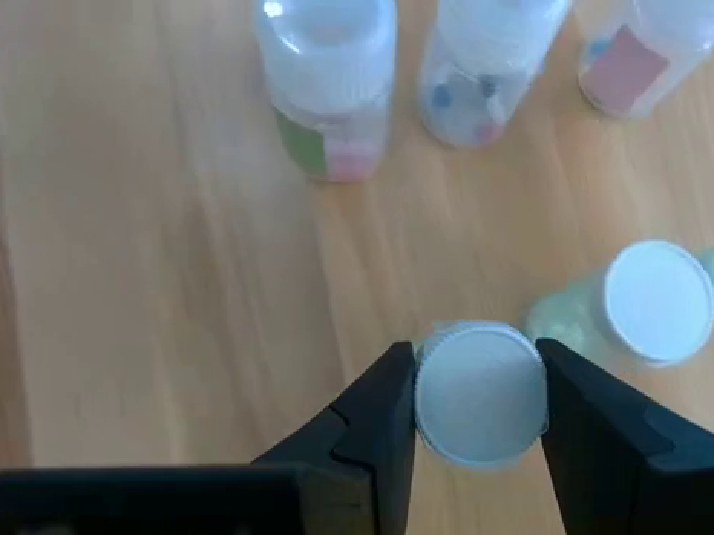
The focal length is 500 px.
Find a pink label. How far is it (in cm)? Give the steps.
Position in the image: (627, 68)
Edge pixels: (600, 54), (644, 91)
Size in the image = sqrt((644 - 600)^2 + (91 - 54)^2) = 57 px
Real size: about 2.0 cm
Depth = focal length * real size / size in the image = 500 * 2.0 / 57 = 17.5 cm
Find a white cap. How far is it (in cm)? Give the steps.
Position in the image: (480, 384)
Edge pixels: (481, 322), (481, 468)
Size in the image = 468 - 322 = 146 px
Real size: about 2.6 cm
Depth = focal length * real size / size in the image = 500 * 2.6 / 146 = 8.9 cm
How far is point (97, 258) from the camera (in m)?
0.191
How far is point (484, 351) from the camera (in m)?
0.092
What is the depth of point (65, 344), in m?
0.183
